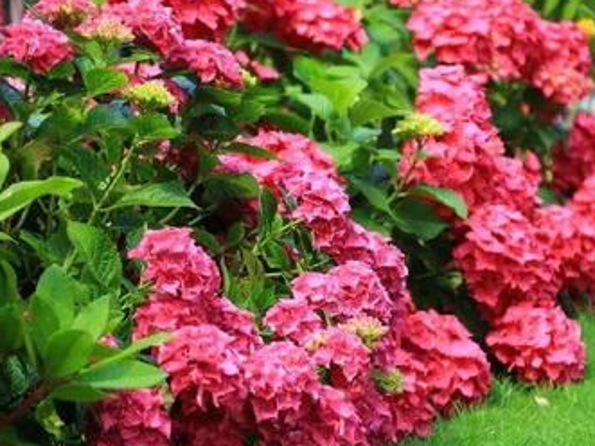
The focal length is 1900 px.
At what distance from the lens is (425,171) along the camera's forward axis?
197 inches

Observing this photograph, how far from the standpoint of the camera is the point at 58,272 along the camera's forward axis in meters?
3.29

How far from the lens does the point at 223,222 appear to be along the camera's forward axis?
4.39m

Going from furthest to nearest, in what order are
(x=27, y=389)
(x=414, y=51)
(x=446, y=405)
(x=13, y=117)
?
(x=414, y=51)
(x=446, y=405)
(x=13, y=117)
(x=27, y=389)

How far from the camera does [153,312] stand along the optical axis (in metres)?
3.60

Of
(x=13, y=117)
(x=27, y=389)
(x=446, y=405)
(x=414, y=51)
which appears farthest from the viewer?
(x=414, y=51)

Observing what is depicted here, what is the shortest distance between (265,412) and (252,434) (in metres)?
0.22

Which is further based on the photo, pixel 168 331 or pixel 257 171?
pixel 257 171

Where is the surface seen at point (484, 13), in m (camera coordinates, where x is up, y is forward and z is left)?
(0.64, 5.79, -0.57)

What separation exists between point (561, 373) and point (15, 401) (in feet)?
6.74

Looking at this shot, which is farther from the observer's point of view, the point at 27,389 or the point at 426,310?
the point at 426,310

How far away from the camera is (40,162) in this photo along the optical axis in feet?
12.5

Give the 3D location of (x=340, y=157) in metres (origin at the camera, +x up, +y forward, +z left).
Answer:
(0.17, 4.86, -0.11)

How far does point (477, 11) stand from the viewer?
580cm

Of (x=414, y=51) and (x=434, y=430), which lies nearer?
(x=434, y=430)

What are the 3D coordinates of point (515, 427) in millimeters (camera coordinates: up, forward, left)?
(-490, 4557, -522)

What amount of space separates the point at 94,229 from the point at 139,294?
0.16m

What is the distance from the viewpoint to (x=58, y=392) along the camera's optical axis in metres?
3.10

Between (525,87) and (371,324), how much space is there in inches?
87.2

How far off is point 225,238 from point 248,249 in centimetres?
12

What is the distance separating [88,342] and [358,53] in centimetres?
281

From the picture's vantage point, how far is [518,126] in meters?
6.02

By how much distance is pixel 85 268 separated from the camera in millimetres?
3695
